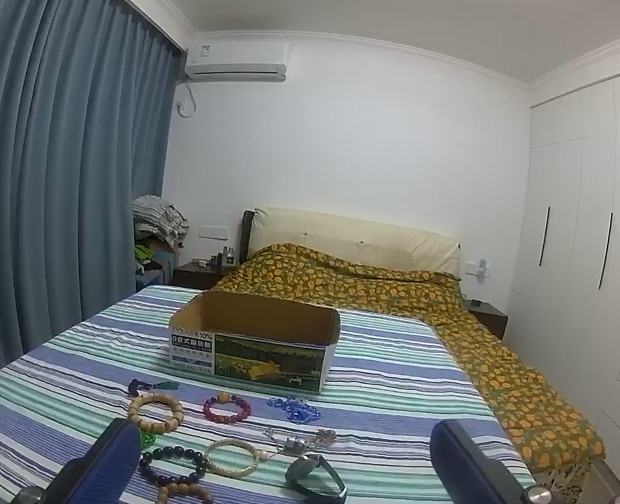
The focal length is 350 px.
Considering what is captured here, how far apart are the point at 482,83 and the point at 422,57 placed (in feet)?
1.911

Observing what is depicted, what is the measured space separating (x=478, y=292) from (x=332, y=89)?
2.105 m

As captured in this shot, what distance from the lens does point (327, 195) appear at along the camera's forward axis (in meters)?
2.793

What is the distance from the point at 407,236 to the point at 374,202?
1.238 ft

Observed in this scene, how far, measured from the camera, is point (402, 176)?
2.761 m

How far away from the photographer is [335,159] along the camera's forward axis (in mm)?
2767

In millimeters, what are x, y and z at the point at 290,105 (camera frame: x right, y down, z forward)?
(-139, -1217, 2737)

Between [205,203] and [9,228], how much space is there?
70.68 inches

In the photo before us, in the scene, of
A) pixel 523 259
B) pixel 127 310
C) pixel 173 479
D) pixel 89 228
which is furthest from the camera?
pixel 523 259

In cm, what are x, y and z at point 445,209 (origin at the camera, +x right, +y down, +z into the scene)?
(112.2, -38.4, 277.4)

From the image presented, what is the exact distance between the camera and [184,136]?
9.189 ft

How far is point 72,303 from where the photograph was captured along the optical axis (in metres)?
1.669

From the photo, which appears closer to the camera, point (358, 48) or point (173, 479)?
point (173, 479)

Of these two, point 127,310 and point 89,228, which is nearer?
point 127,310

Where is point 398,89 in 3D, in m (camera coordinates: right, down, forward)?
(0.748, -1.396, 2.693)

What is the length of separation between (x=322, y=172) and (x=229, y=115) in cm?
91.4

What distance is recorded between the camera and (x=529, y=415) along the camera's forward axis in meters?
1.017

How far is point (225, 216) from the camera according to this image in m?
2.863

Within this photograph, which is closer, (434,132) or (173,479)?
(173,479)

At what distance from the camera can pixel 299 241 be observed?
2.665 m

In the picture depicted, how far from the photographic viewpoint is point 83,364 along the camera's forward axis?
0.511m

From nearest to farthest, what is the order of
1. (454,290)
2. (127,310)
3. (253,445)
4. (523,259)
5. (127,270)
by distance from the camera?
(253,445) < (127,310) < (127,270) < (454,290) < (523,259)

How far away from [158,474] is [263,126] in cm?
277.9
